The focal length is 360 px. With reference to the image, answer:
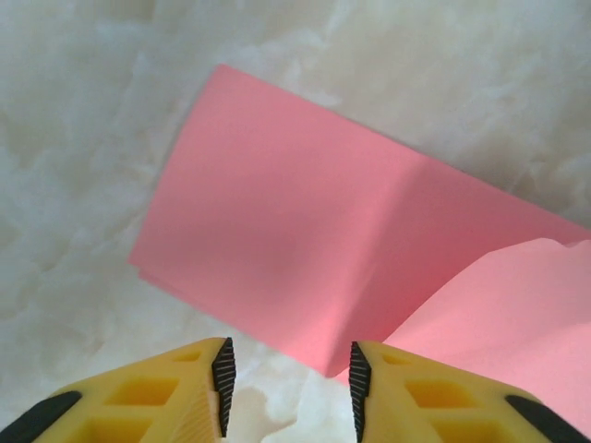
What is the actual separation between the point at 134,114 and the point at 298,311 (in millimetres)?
113

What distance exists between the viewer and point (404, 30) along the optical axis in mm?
142

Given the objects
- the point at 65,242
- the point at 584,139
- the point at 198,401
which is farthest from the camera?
the point at 65,242

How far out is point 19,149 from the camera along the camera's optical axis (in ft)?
0.562

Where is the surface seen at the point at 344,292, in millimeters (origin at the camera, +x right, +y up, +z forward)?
(23, -28, 150)

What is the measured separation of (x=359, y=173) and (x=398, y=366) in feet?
0.291

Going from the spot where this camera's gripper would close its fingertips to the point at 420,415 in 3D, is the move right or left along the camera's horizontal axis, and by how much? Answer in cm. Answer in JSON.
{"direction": "right", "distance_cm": 2.0}

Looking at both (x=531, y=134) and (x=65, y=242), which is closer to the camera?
(x=531, y=134)

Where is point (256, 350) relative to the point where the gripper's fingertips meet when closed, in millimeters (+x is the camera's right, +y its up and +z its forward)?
(-15, -20, 64)

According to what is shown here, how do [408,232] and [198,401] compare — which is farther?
[408,232]

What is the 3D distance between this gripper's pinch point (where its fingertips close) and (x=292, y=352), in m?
0.064

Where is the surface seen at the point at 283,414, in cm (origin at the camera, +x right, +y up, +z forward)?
(-0.3, -8.3, 15.7)

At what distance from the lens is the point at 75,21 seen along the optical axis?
0.537 ft

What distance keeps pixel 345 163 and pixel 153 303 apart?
0.344ft

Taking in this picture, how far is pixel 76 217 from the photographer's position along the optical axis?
168 millimetres

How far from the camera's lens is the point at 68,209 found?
169mm

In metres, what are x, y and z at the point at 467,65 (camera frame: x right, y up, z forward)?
(0.069, 0.062, 0.139)

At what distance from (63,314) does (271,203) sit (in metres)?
0.114

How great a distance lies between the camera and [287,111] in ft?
0.494

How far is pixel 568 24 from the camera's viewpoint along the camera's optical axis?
13.3 cm

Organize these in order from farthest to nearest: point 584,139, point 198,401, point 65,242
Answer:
point 65,242
point 584,139
point 198,401

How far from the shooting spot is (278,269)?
15.4cm

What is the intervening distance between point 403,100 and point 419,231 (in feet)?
0.172

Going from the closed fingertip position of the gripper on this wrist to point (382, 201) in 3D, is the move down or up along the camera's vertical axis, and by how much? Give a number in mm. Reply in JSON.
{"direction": "up", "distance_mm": 43}

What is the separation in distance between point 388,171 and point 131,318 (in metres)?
0.131

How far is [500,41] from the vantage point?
137 mm

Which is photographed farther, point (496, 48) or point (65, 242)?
point (65, 242)
